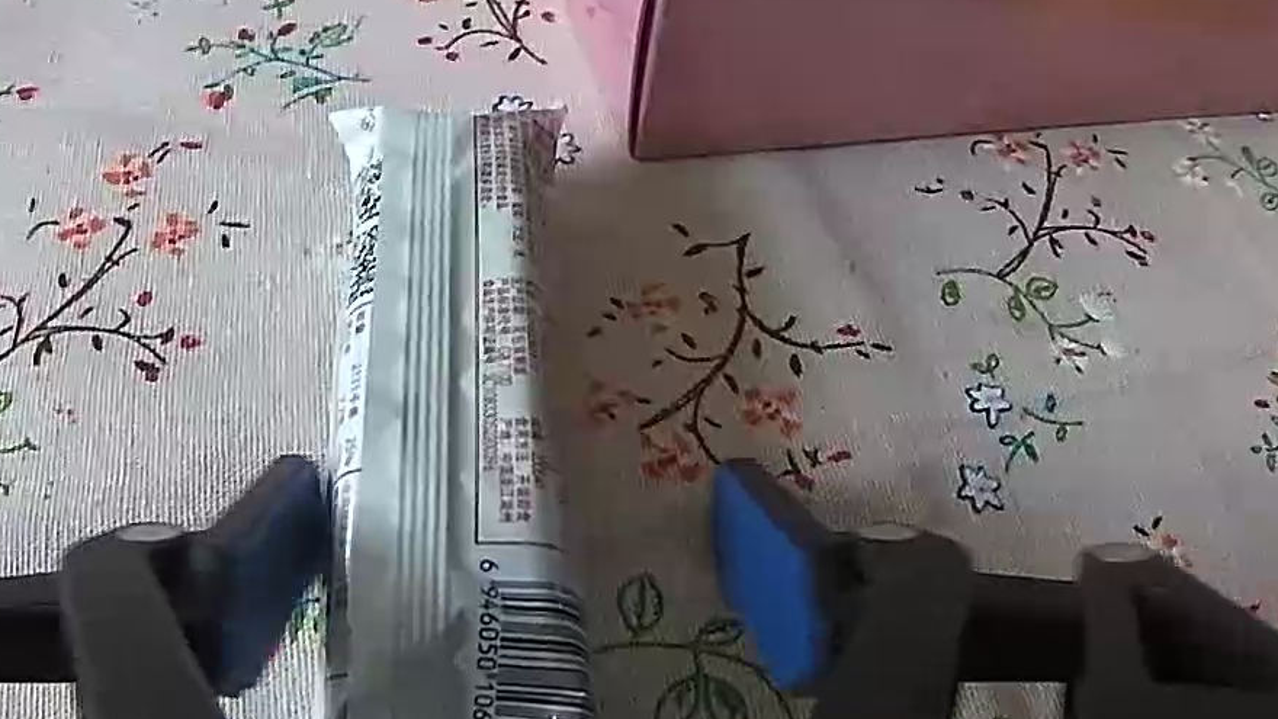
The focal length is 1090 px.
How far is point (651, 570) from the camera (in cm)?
15.6
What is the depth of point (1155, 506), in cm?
16.4
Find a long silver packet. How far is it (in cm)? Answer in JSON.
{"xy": [455, 642], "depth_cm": 11.9}
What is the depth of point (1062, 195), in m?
0.216
